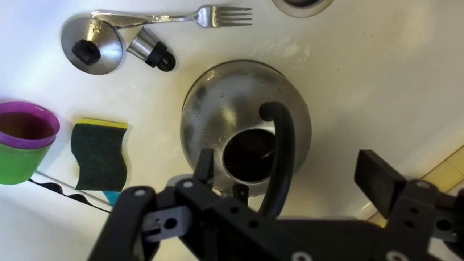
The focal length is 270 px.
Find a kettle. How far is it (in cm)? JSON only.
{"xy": [242, 97], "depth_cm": 31.4}
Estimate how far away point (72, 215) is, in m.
0.461
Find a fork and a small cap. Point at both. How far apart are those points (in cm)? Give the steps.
Fork: pixel (213, 15), depth ≈ 35.8 cm
Small cap: pixel (91, 41), depth ≈ 35.1 cm
Offset across the image ≈ 16.5 cm
Depth offset = 35.8 − 35.1 = 0.7 cm
Distance = √(offset across the image² + depth offset²) = √(16.5² + 0.7²) = 16.5 cm
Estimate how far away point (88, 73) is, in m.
0.379
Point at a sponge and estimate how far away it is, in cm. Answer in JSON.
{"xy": [97, 136], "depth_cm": 39.5}
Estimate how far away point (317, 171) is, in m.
0.468
